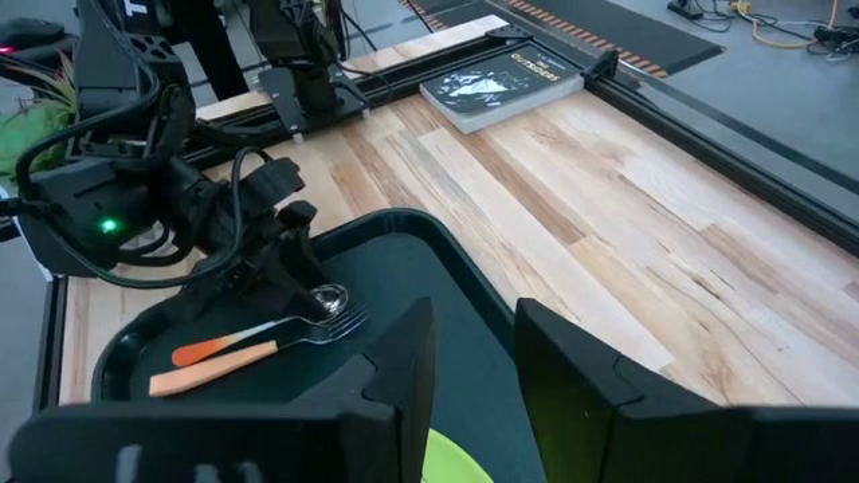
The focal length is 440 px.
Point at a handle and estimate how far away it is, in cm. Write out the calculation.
Position in the image: (168, 383)
Edge pixels: (149, 389), (276, 351)
Size in pixels = √((276 - 149)² + (389 - 351)²) = 133 px
Real size ≈ 11.4 cm
Distance = focal length · real size / size in pixels = 440 · 11.4 / 133 = 37.7 cm
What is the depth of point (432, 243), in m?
0.474
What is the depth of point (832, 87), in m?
2.241
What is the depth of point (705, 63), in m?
2.500
